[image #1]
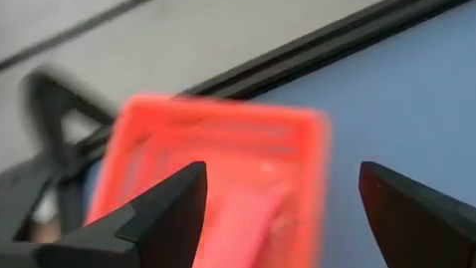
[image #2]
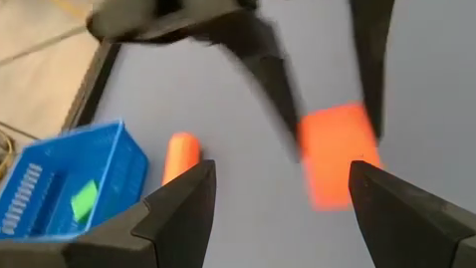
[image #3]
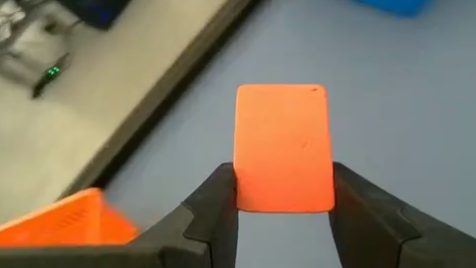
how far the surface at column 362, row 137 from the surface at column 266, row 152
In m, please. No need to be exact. 0.13 m
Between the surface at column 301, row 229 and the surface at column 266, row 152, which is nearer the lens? the surface at column 266, row 152
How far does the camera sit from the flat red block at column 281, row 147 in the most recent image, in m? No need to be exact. 0.10 m
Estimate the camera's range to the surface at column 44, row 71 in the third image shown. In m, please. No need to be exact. 2.27 m
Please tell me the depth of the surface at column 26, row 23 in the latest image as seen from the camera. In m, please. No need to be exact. 2.29 m
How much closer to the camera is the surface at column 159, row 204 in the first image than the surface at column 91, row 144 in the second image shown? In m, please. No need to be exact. 0.28 m
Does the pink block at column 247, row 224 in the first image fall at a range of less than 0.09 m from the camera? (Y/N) N
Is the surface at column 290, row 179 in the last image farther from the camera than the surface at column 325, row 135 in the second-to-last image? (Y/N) N
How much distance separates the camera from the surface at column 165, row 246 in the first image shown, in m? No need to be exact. 0.07 m
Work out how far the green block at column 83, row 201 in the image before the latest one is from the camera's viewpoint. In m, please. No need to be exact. 0.32 m
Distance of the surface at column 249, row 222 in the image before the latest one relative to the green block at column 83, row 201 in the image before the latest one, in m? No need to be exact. 0.17 m
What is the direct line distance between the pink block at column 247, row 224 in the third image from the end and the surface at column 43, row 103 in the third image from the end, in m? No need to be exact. 0.18 m
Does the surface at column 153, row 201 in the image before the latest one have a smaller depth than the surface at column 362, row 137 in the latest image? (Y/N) Y
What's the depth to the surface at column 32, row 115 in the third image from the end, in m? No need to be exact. 0.24 m
